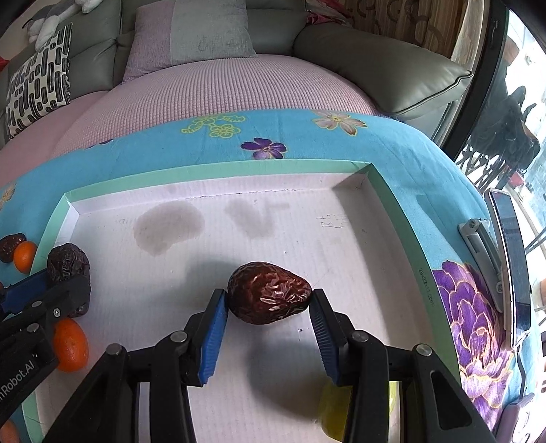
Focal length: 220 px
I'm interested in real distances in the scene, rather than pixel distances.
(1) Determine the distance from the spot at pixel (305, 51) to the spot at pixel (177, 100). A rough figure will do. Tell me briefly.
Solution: It's about 54 centimeters.
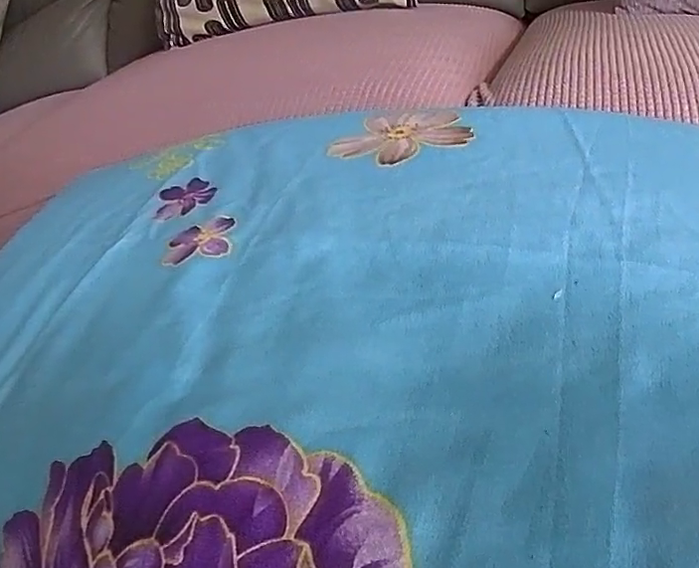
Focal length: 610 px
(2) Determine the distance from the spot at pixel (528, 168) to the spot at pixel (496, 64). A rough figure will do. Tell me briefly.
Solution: It's about 42 centimeters.
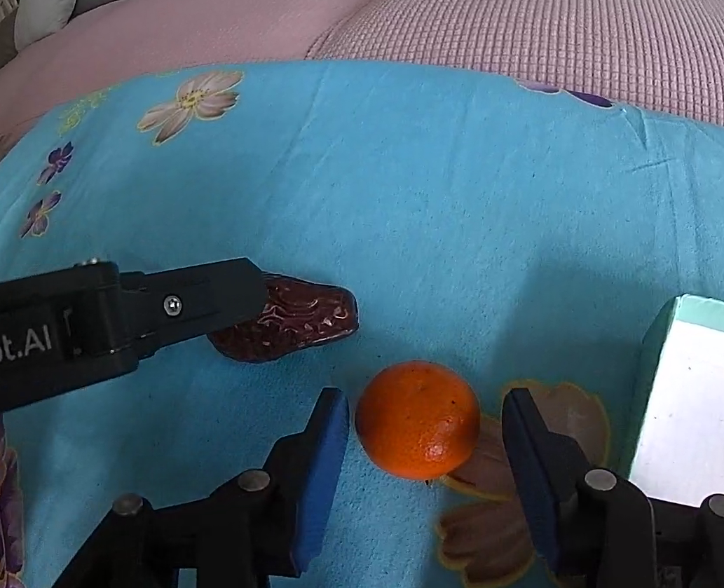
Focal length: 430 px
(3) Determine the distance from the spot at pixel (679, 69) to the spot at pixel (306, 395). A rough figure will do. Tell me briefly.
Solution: It's about 32 centimeters.
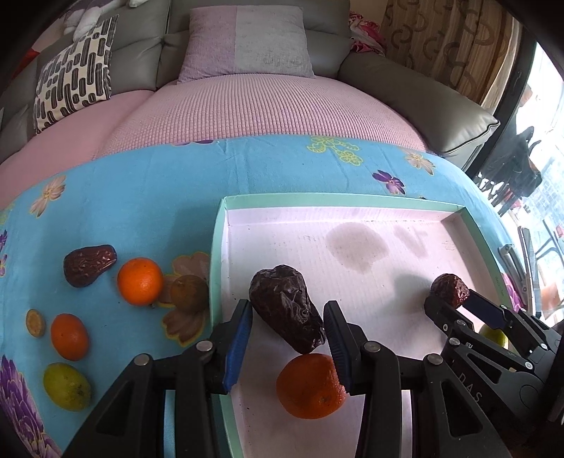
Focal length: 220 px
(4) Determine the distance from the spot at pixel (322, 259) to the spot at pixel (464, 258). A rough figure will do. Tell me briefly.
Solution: It's about 19 centimeters.
